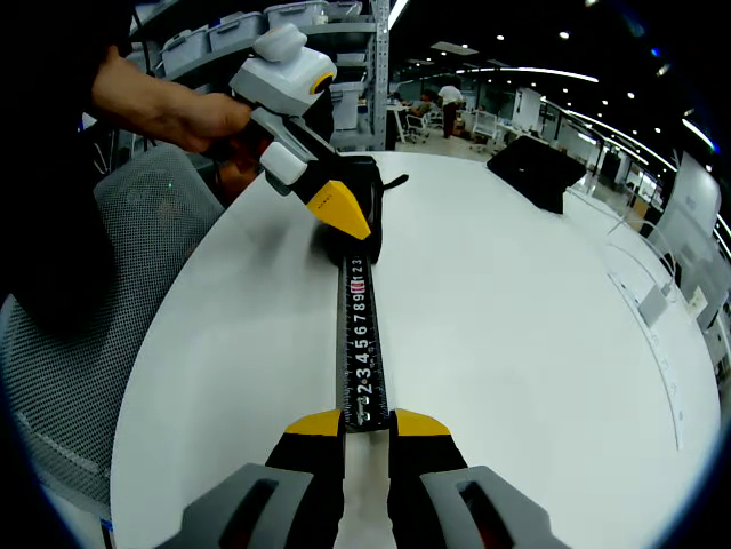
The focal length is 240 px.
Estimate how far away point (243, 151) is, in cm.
17.3
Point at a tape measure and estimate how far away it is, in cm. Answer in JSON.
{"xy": [363, 403], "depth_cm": 11.4}
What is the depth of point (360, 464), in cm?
10.9
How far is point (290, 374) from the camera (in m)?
0.147
